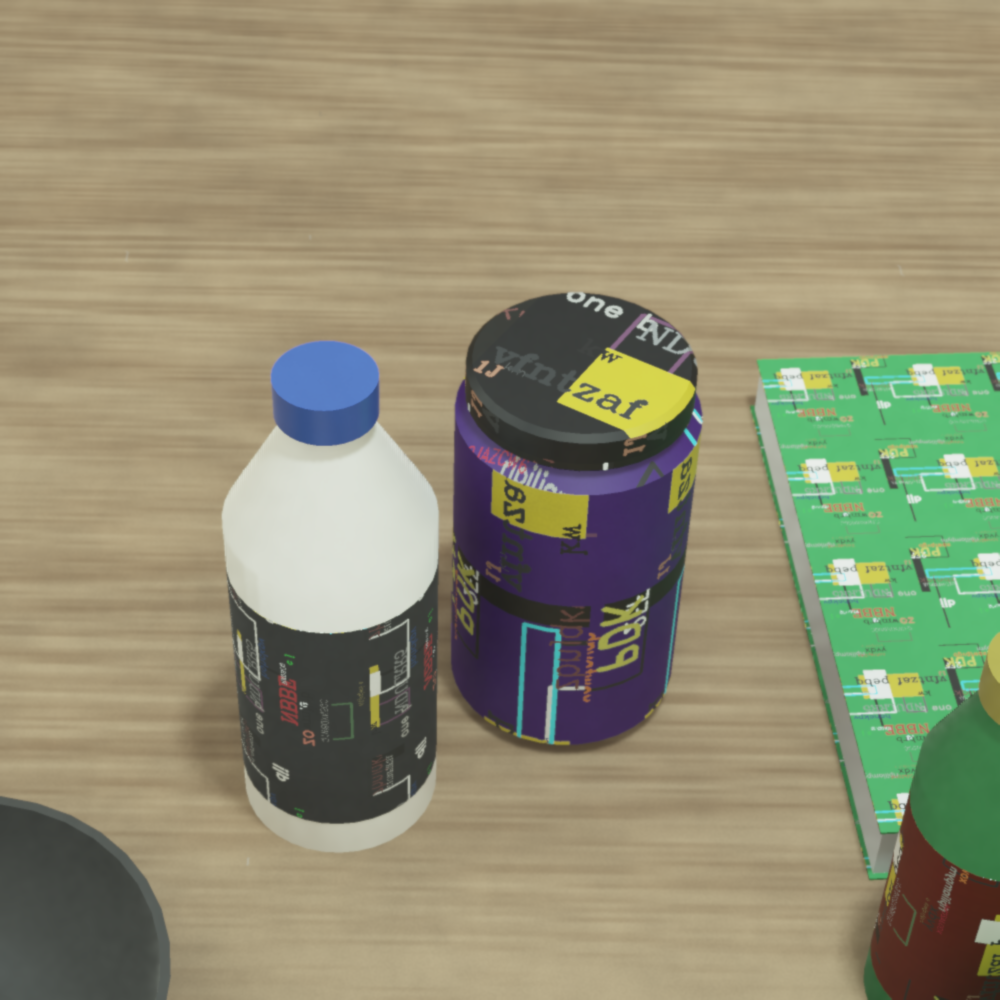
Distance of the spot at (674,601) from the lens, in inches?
approx. 27.2in
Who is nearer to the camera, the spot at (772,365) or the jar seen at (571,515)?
the jar seen at (571,515)
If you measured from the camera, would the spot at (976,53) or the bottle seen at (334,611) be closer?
the bottle seen at (334,611)
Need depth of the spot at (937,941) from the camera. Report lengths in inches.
approx. 23.5in
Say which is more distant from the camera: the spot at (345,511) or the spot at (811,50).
the spot at (811,50)
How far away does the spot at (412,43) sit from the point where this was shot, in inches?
approx. 40.9in
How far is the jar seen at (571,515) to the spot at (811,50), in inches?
approx. 19.1in
